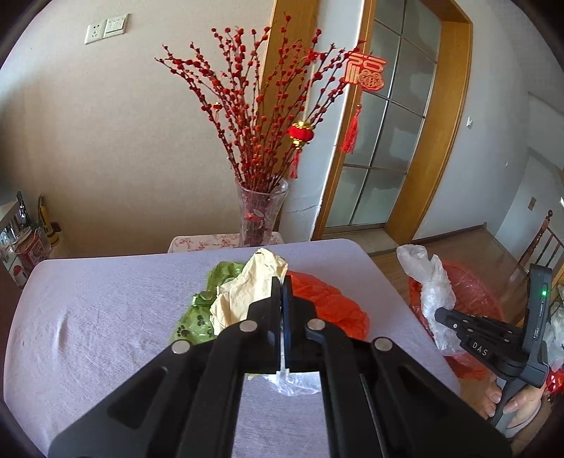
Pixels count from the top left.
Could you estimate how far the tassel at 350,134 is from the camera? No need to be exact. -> 31 cm
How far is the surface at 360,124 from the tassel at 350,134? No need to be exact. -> 106 cm
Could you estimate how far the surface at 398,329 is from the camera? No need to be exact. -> 27 cm
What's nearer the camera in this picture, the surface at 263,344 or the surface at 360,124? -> The surface at 263,344
